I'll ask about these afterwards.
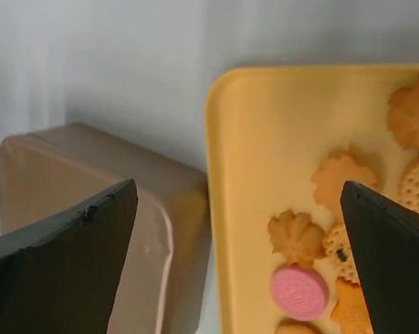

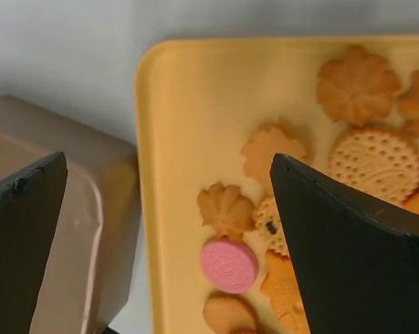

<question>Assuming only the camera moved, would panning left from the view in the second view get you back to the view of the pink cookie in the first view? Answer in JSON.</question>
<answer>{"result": "yes"}</answer>
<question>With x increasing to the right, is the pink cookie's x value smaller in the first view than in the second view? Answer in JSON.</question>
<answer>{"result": "no"}</answer>
